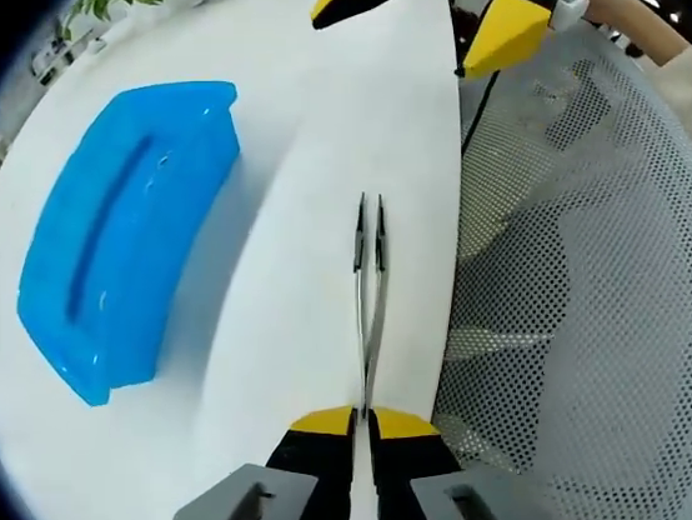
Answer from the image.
What is the direct line distance between the tweezers at pixel x=381, y=253 and the point at x=311, y=359 (cm)?
Answer:
7cm.
Quick one: depth of the tweezers at pixel x=381, y=253 (cm)?
Answer:
14cm.
depth check: the point at x=389, y=175 vs the point at x=324, y=333, which is farther
Answer:
The point at x=389, y=175.
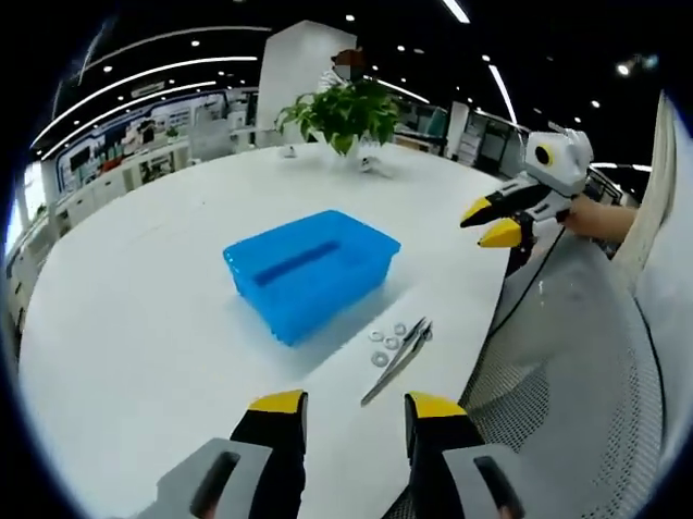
What is the direct line distance between the point at x=213, y=415 and the point at x=321, y=168 (cm)?
Answer:
74cm.
Quick one: depth of the blue container at pixel x=311, y=266 (cm)?
Answer:
29cm.
depth check: the point at x=374, y=131 vs the point at x=384, y=371, which is farther
Answer:
The point at x=374, y=131.
